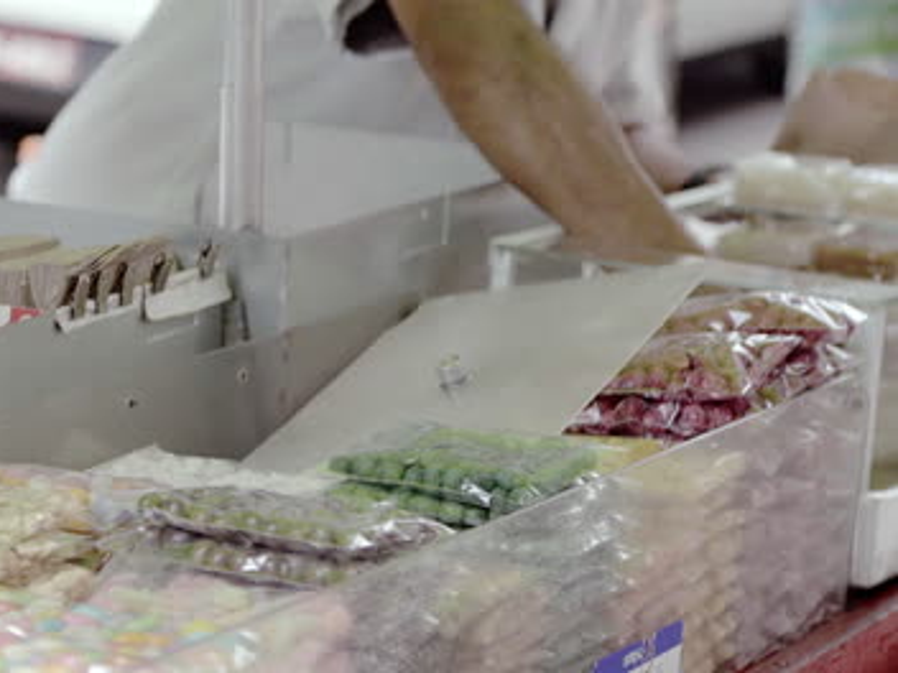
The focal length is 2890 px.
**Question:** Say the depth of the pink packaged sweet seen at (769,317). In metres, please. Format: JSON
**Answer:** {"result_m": 1.80}

